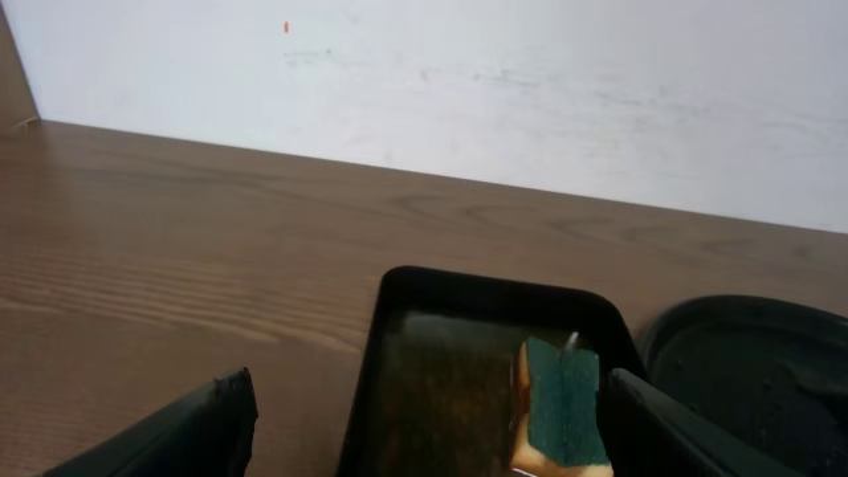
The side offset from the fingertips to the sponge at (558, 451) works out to 7.5cm right.
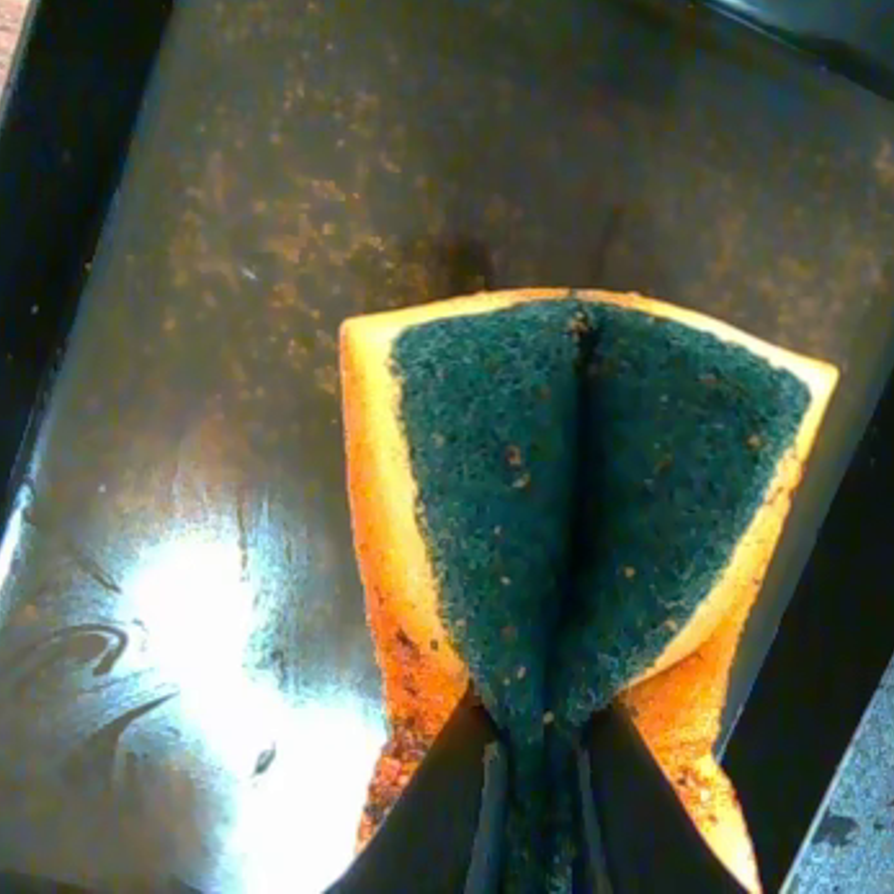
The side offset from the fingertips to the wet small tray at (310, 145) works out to 4.6cm left.
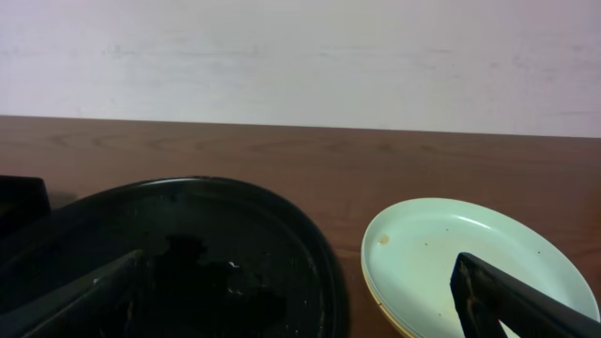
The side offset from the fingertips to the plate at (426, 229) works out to 14.1cm right.
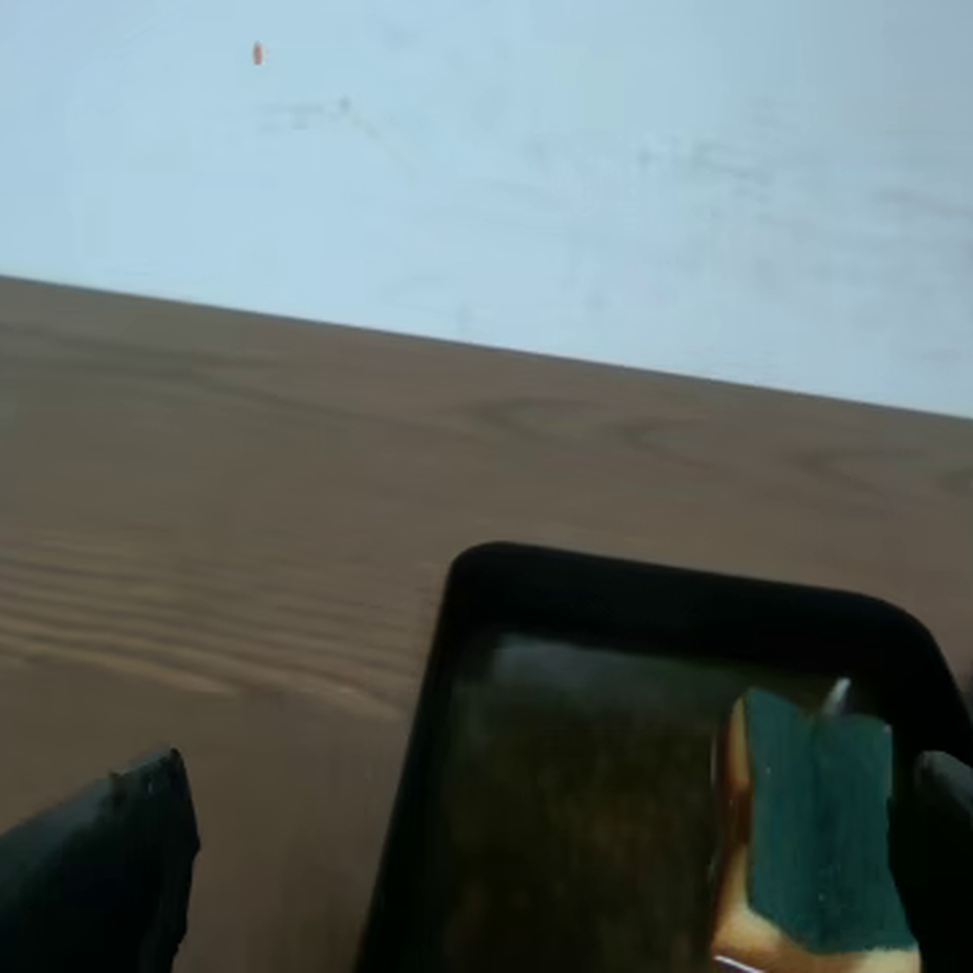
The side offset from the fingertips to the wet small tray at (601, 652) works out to 2.3cm right.
